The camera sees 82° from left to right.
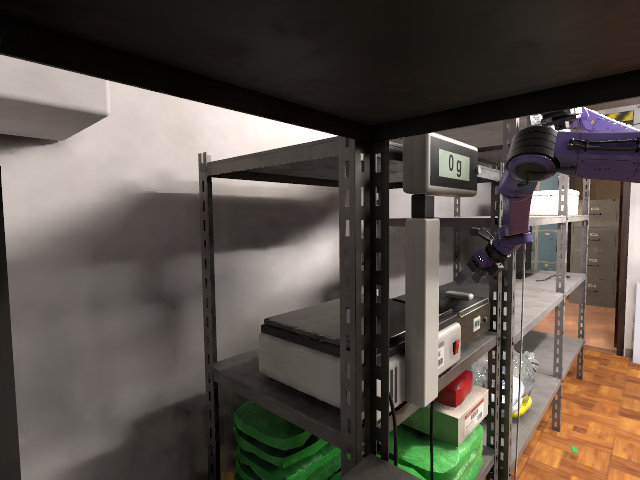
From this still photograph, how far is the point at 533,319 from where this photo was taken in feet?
4.720

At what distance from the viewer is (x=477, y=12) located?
0.247 m

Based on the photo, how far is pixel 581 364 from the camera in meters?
2.553

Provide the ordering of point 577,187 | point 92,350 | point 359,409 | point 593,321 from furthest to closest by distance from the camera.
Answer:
point 577,187 → point 593,321 → point 92,350 → point 359,409

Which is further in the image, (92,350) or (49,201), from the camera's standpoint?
(92,350)

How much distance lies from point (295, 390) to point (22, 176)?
74.5 centimetres

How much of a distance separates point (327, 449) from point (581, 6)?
40.78 inches

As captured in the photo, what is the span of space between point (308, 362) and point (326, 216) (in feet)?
2.653

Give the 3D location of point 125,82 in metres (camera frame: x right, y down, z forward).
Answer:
(-0.159, -0.129, 0.300)

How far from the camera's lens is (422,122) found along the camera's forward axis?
49.8cm

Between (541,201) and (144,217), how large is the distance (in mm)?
2317

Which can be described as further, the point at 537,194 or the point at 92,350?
the point at 537,194

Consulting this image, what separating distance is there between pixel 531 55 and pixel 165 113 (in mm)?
925

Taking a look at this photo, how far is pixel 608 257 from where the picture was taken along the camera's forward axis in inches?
175.92

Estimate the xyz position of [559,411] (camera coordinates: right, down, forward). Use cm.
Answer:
(126.5, 90.6, 194.1)

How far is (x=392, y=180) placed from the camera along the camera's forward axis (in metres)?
1.372

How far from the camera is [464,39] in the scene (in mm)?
284

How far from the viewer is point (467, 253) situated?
8.619 feet

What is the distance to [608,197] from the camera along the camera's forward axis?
4.932 m

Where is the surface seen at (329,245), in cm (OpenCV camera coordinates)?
(3.9, 2.3, 151.3)

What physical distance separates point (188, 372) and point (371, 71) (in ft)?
3.296

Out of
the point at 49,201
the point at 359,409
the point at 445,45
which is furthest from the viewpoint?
the point at 49,201

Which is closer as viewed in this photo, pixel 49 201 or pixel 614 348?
pixel 49 201
